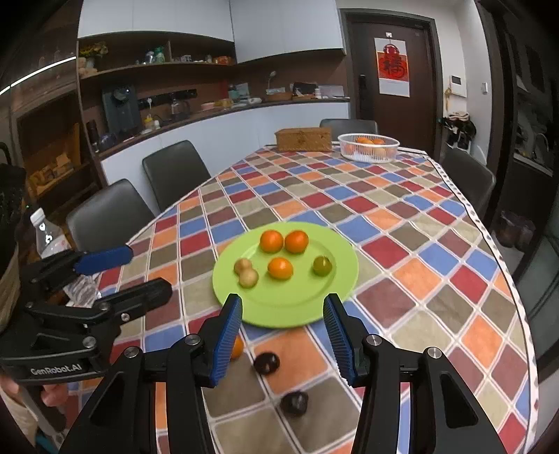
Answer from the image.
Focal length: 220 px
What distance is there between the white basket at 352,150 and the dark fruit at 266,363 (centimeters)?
79.2 cm

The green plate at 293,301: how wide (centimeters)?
21.4 cm

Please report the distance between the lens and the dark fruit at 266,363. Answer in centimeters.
19.9 cm

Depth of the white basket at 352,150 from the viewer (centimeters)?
76.0 cm

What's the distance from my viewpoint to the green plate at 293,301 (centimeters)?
28.0 cm

